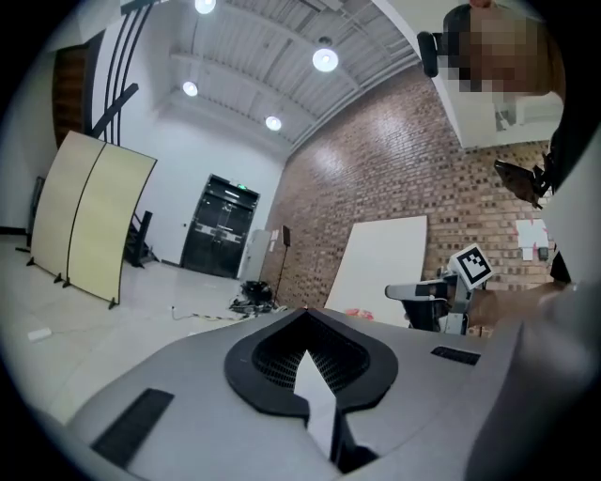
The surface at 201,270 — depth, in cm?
Roughly 407.2 centimetres.
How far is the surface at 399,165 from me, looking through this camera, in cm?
Roughly 149.5 centimetres.
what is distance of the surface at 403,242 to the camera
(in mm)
Roughly 1186 millimetres.
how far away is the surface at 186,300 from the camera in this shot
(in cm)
Roughly 191.8 centimetres.
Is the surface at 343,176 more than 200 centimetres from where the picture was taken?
Yep.
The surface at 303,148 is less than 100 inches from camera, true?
Nope.
